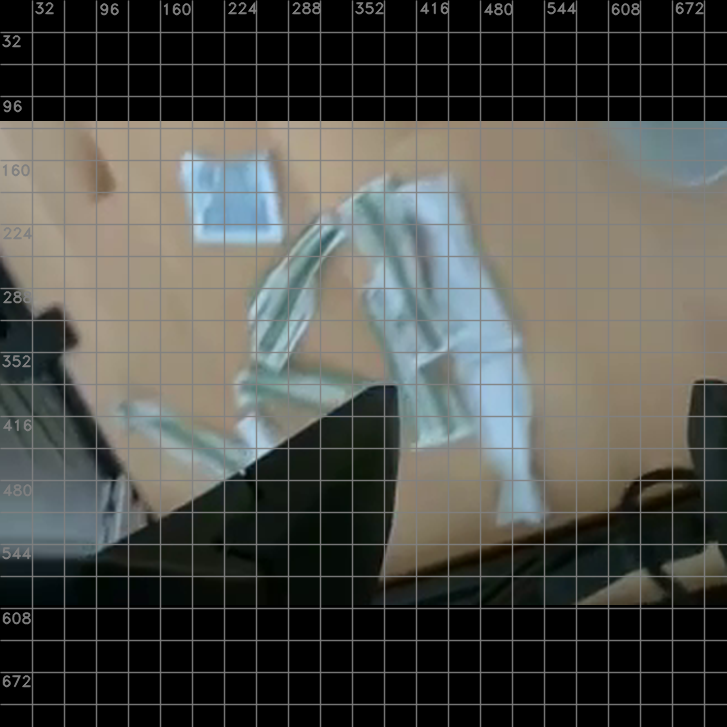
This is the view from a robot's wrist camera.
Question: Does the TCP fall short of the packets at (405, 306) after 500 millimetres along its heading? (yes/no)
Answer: no

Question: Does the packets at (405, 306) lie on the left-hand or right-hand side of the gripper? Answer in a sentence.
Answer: That's left.

